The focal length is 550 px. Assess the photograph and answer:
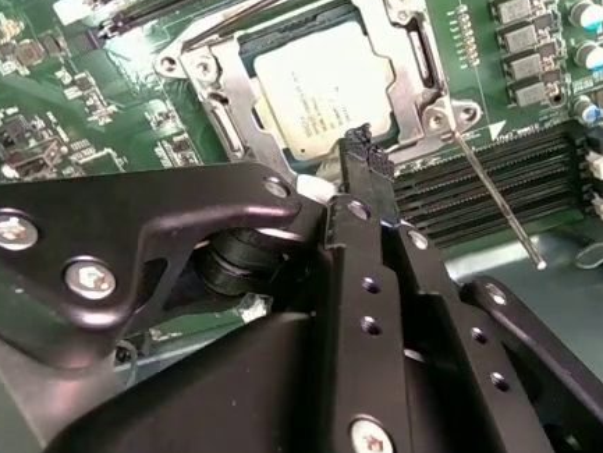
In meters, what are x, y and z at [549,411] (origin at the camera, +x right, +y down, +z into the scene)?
(0.046, 0.034, 0.102)

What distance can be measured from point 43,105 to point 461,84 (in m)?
0.153

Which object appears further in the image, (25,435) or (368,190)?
(368,190)

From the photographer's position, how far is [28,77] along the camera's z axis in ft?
0.645

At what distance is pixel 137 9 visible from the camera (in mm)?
179

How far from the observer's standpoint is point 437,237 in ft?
0.751

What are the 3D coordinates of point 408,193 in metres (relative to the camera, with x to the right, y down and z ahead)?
(0.043, -0.013, 0.218)

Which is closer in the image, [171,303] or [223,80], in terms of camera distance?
[171,303]

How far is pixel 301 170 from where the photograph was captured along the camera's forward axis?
20.9 centimetres

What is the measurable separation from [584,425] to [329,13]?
0.141 meters

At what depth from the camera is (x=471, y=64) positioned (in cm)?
19.0

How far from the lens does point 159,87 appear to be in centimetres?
19.7

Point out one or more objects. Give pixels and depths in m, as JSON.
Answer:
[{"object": "lever", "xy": [276, 3], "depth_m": 0.179}, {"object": "cpu cover", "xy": [407, 17], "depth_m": 0.180}]

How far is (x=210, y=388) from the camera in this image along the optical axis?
0.229 ft

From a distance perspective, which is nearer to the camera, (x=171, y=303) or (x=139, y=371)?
(x=171, y=303)

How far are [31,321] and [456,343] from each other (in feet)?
0.207

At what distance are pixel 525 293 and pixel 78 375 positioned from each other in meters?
0.187

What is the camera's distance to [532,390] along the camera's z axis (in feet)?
0.344
